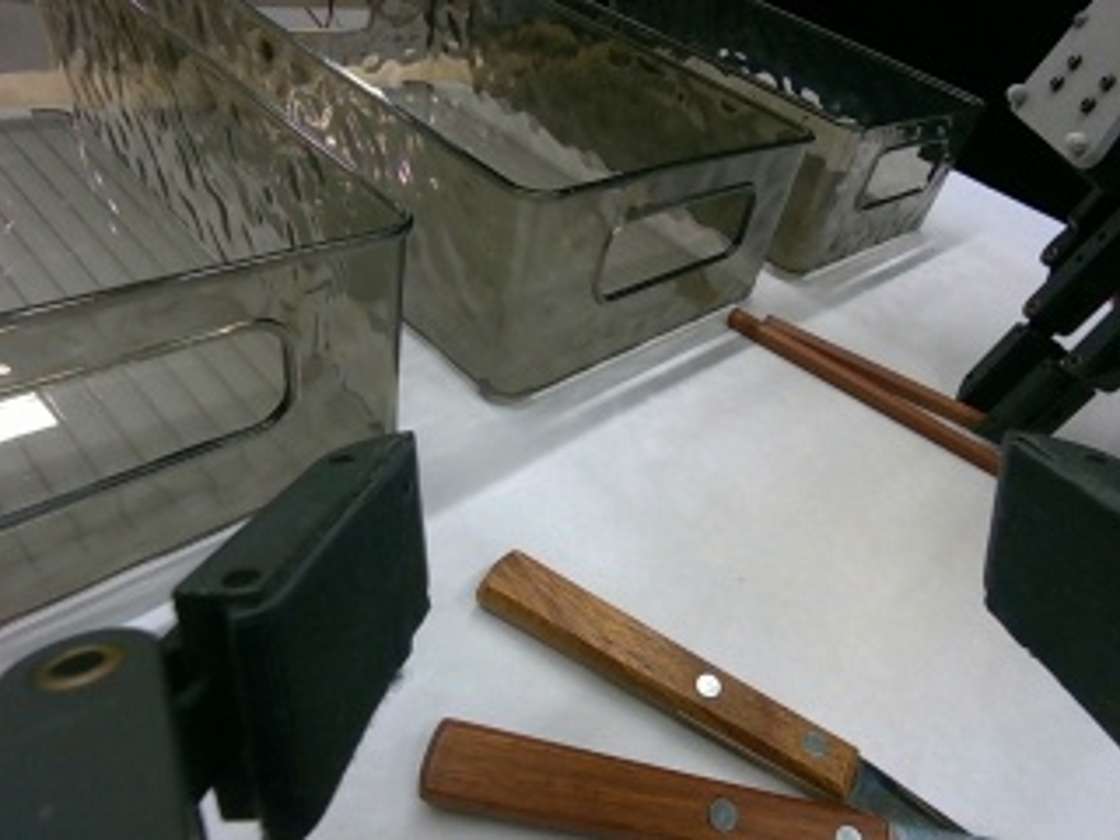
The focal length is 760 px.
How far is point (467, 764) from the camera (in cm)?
15.4
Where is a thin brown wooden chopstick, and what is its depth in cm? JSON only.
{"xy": [834, 372], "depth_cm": 30.7}
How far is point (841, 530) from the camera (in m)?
0.246
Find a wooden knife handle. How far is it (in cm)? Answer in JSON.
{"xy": [526, 593], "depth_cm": 18.8}
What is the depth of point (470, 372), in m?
0.253
